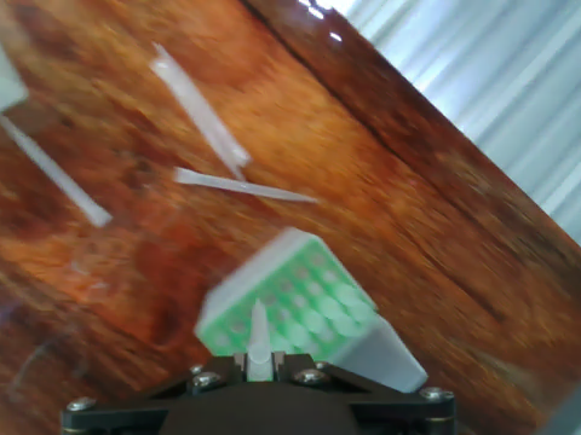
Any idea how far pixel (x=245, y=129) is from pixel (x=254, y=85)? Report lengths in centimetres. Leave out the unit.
5

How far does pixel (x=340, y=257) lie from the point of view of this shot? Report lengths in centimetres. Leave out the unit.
59

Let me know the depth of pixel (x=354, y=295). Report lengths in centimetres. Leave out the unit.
45

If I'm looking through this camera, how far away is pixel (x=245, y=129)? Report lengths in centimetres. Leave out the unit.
57

